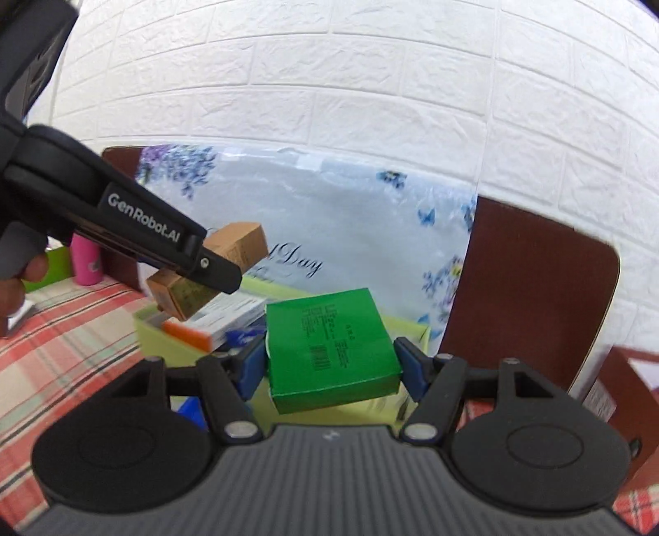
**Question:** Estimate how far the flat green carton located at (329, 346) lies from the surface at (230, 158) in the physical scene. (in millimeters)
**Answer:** 313 millimeters

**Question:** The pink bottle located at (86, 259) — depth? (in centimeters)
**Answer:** 44.8 centimeters

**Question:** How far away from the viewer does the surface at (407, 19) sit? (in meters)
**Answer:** 0.267 meters

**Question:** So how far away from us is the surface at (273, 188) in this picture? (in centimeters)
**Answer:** 34.9 centimeters

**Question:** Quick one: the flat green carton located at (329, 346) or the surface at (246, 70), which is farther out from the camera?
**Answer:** The surface at (246, 70)

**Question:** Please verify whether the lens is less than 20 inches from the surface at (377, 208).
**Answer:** Yes

